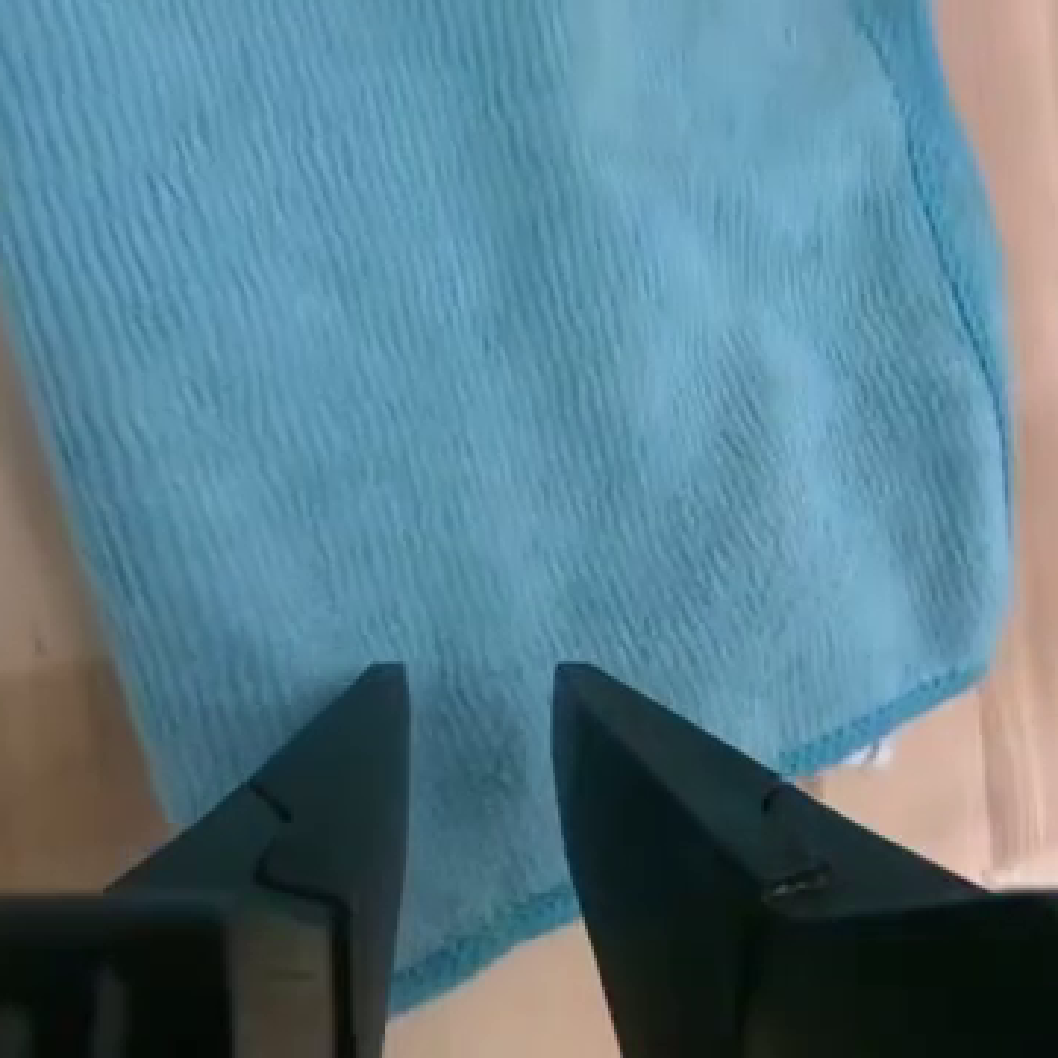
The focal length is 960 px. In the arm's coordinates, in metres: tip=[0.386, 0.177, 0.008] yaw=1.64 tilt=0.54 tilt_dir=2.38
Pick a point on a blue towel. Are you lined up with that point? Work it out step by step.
Blue towel: pixel (498, 280)
Where the gripper would land: (447, 683)
Error right in the image ≈ 0.010 m
Error up in the image ≈ 0.051 m
Image right, in the arm's axes = (cos(yaw), sin(yaw)) = (cos(1.64), sin(1.64)) = (-0.069, 0.998)
Image up, in the arm's axes = (-sin(yaw), cos(yaw)) = (-0.998, -0.069)
Move = error right × image right + error up × image up = 0.010 × (-0.069, 0.998) + 0.051 × (-0.998, -0.069) = (-0.052, 0.006) m
Goal = tip + move = (0.386, 0.177) + (-0.052, 0.006) = (0.334, 0.183) m
Length of the move = √((-0.052)² + 0.006²) = 0.052 m
Lined up (within 0.02 m)? 0.052 ≥ 0.02, so no
